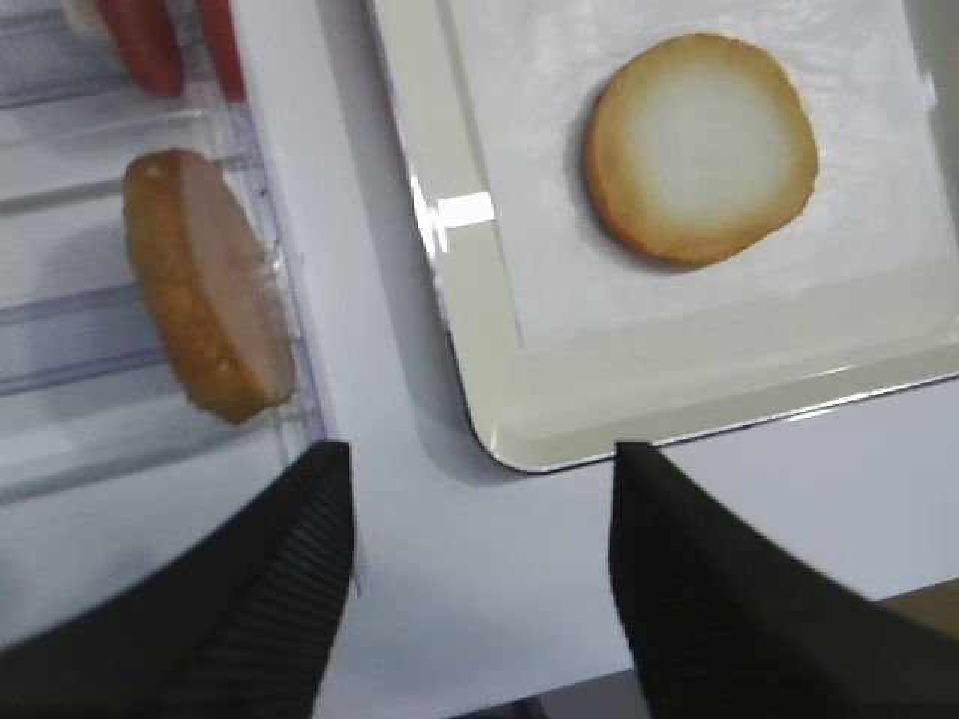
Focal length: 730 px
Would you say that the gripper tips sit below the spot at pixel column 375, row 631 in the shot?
No.
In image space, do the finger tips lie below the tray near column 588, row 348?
Yes.
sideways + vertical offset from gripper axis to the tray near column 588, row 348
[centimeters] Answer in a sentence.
The sideways and vertical offset from the gripper's axis to the tray near column 588, row 348 is 4.7 centimeters to the right and 5.5 centimeters down.
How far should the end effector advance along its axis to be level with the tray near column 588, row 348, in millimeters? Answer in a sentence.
Along where the gripper points, the separation between its tips and the tray near column 588, row 348 is 190 millimeters.
